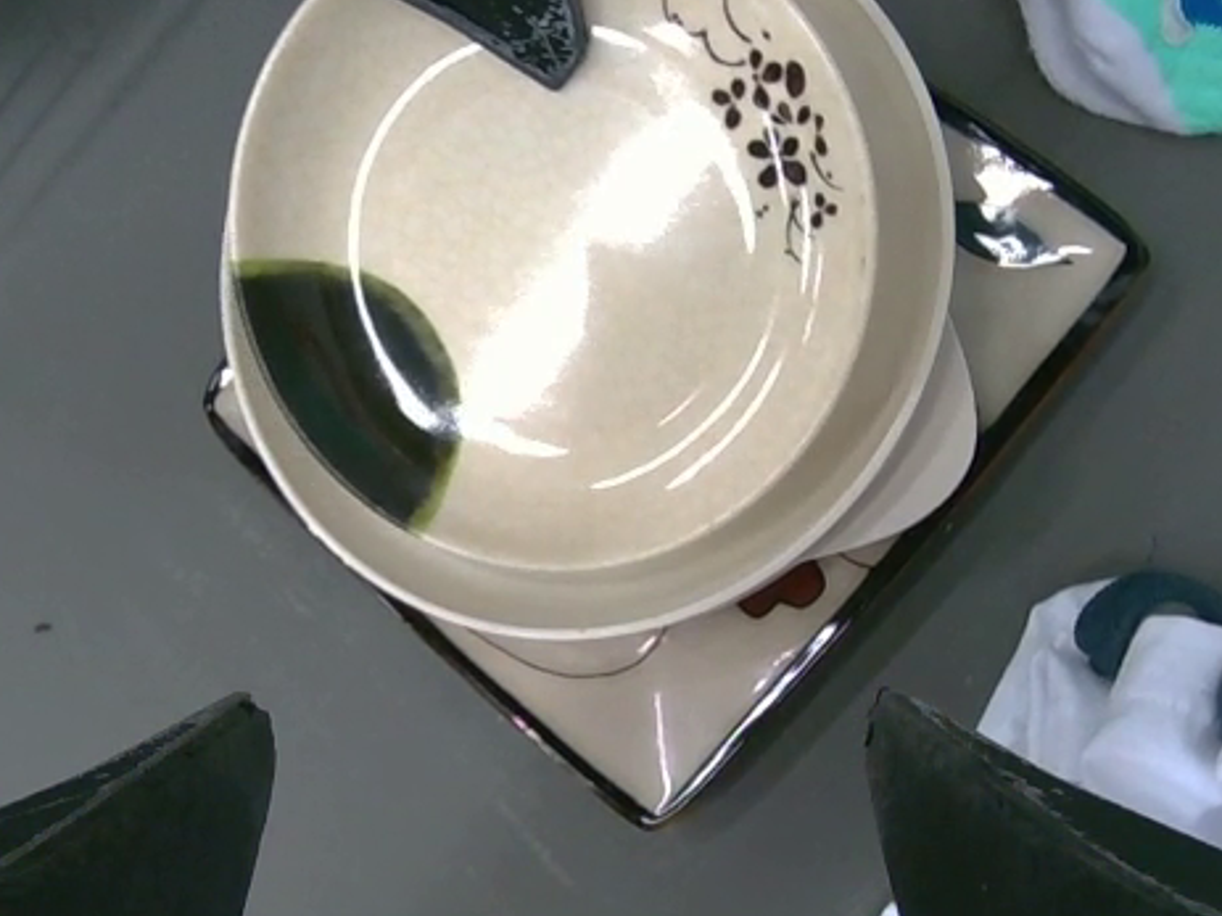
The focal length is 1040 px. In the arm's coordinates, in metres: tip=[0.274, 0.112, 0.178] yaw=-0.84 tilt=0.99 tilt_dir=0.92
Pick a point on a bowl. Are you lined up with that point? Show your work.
Bowl: at (492, 595)
Where the gripper would land if it went straight down: (715, 697)
Gap right in the picture ≈ -0.056 m
Gap up in the picture ≈ 0.027 m
Picture right, in the arm's axes = (cos(yaw), sin(yaw)) = (cos(-0.84), sin(-0.84)) = (0.667, -0.745)
Picture up, in the arm's axes = (-sin(yaw), cos(yaw)) = (0.745, 0.667)
Move = gap right · picture right + gap up · picture up = -0.056 · (0.667, -0.745) + 0.027 · (0.745, 0.667) = (-0.017, 0.060) m
Goal = tip + move = (0.274, 0.112) + (-0.017, 0.060) = (0.257, 0.172) m
Length of the move = √((-0.017)² + 0.060²) = 0.062 m
Lined up (within 0.02 m)? 0.062 ≥ 0.02, so no
